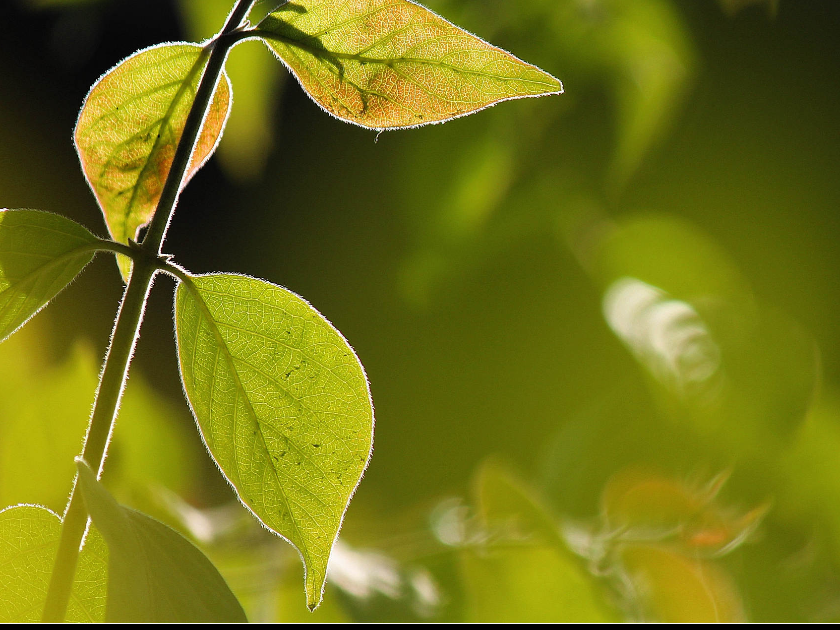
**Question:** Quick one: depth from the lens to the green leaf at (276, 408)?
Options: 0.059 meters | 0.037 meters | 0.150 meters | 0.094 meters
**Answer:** 0.150 meters

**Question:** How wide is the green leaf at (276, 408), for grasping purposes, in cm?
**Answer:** 2.2 centimeters

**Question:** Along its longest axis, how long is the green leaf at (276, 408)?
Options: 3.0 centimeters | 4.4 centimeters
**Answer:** 4.4 centimeters

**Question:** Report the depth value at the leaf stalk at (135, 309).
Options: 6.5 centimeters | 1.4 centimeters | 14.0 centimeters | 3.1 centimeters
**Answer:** 14.0 centimeters

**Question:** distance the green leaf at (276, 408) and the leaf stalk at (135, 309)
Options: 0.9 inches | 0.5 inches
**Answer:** 0.9 inches

